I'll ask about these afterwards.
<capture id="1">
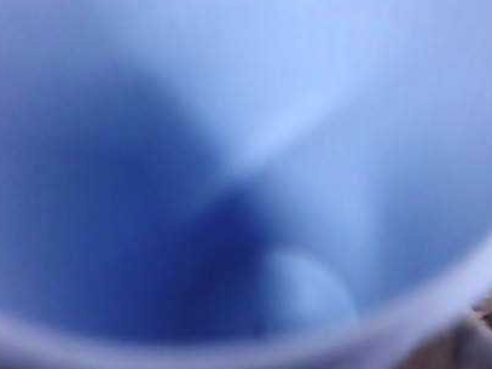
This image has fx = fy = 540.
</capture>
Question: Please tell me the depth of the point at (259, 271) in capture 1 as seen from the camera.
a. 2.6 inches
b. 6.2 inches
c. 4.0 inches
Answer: b.

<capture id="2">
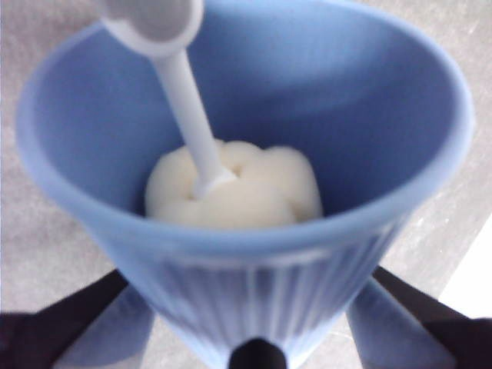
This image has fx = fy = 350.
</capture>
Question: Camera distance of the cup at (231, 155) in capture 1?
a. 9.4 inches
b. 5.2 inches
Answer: b.

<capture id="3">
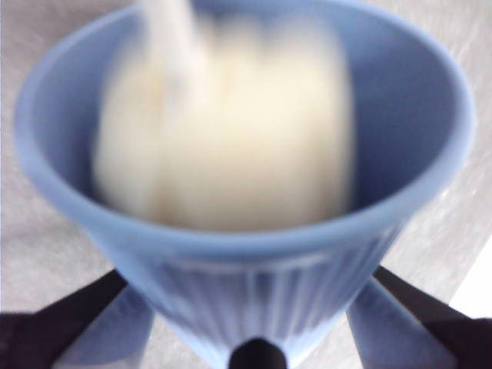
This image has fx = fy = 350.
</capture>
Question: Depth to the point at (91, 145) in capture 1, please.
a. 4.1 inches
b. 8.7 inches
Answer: a.

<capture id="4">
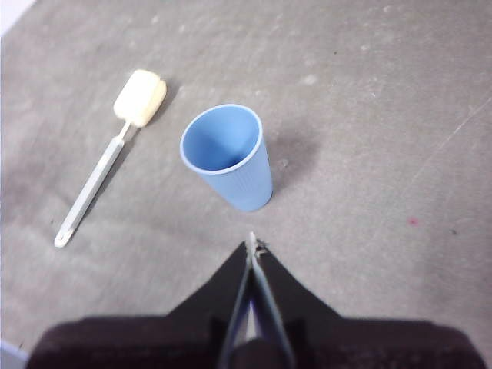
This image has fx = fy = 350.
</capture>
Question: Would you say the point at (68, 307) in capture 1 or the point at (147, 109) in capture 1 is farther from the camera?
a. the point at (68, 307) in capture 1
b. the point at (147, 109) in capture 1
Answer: b.

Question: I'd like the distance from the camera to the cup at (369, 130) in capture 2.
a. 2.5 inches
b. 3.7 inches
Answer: b.

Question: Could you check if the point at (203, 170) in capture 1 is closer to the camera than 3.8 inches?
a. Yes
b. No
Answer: b.

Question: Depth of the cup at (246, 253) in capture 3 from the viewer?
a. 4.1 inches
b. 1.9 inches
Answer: b.

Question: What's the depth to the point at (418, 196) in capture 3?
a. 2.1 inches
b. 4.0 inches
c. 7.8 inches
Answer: a.

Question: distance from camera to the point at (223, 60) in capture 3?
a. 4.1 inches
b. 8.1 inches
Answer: a.

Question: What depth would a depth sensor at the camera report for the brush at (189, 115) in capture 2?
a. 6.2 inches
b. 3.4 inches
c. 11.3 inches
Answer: b.

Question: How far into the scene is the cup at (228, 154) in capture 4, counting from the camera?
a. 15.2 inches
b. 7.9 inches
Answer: a.

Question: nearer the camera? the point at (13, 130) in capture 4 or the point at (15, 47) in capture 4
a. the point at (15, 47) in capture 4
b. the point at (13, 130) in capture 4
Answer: b.

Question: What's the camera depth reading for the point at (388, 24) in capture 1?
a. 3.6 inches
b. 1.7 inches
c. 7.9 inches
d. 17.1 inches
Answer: a.

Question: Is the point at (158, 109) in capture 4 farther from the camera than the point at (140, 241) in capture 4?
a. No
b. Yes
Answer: b.

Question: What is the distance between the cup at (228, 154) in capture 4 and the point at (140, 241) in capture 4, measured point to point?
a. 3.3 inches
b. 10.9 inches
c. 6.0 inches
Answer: c.

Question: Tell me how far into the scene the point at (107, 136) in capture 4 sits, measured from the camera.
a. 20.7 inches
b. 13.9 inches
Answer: a.

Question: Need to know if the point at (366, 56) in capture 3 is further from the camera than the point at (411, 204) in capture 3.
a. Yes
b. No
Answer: a.

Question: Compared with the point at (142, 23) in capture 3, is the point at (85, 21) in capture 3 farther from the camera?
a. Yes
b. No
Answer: a.

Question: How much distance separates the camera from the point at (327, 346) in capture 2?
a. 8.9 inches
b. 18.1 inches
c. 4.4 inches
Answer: b.

